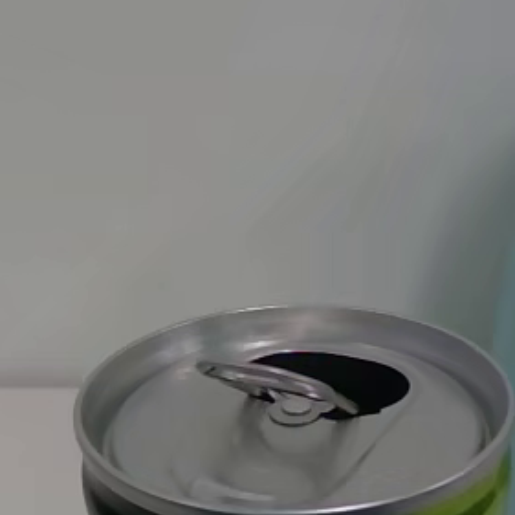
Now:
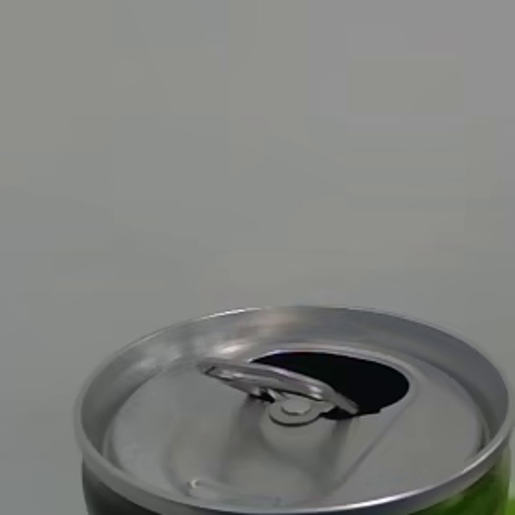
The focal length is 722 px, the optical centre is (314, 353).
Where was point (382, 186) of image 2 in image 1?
out of view
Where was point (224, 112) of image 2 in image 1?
out of view
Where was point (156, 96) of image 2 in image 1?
out of view
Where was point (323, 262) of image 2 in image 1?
out of view
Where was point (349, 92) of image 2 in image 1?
out of view
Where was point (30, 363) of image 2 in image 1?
out of view
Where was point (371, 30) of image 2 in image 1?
out of view
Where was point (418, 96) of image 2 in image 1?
out of view
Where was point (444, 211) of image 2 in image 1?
out of view
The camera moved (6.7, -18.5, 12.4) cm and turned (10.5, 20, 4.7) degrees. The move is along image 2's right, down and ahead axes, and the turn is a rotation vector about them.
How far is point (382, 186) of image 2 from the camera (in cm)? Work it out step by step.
In image 1: out of view, so can't triangulate
Estimated depth ≈ 33.5 cm
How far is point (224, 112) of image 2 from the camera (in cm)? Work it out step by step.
In image 1: out of view, so can't triangulate
Estimated depth ≈ 29.3 cm
